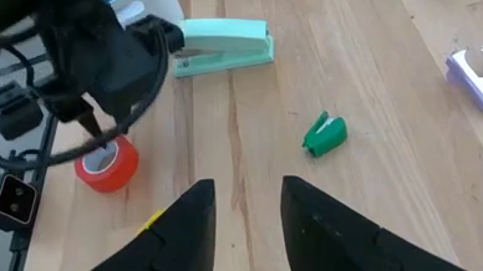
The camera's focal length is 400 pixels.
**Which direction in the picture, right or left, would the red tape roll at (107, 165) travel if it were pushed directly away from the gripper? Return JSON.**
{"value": "left"}

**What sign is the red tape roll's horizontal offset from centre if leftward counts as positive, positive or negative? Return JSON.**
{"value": "positive"}

